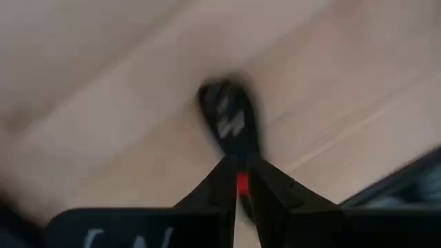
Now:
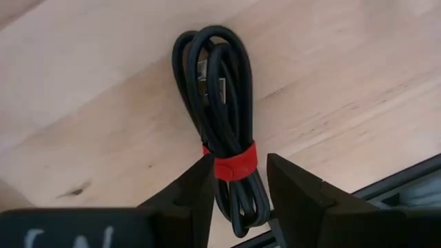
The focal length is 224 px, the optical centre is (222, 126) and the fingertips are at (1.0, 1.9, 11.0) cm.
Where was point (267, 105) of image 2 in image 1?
[278, 125]
